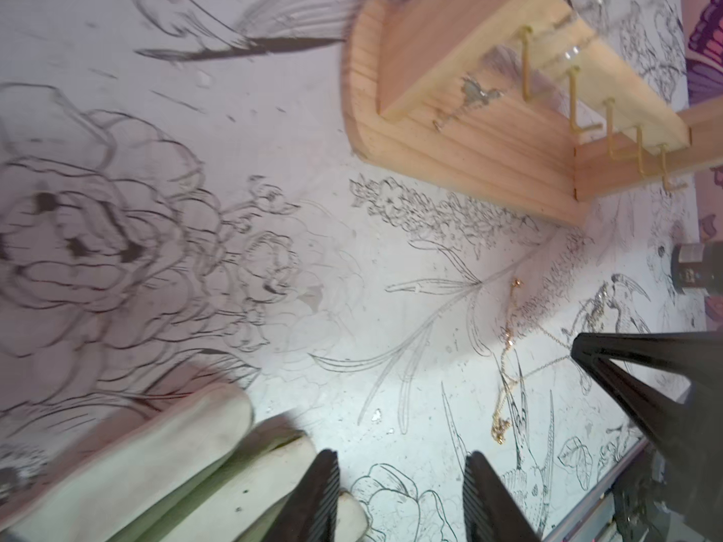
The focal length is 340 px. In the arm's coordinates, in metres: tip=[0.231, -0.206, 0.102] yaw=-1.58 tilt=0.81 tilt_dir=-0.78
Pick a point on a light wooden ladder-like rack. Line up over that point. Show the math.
Light wooden ladder-like rack: at (509, 155)
Spot straight below the gripper: (293, 397)
Gap right in the picture ≈ 0.153 m
Gap up in the picture ≈ 0.148 m
Picture right, in the arm's axes = (cos(yaw), sin(yaw)) = (cos(-1.58), sin(-1.58)) = (-0.009, -1.000)
Picture up, in the arm's axes = (-sin(yaw), cos(yaw)) = (1.000, -0.009)
Move = gap right × picture right + gap up × picture up = 0.153 × (-0.009, -1.000) + 0.148 × (1.000, -0.009) = (0.147, -0.154) m
Goal = tip + move = (0.231, -0.206) + (0.147, -0.154) = (0.378, -0.360) m
Length of the move = √(0.147² + (-0.154)²) = 0.213 m
Lined up to begin with (within 0.02 m)? 0.213 ≥ 0.02, so no
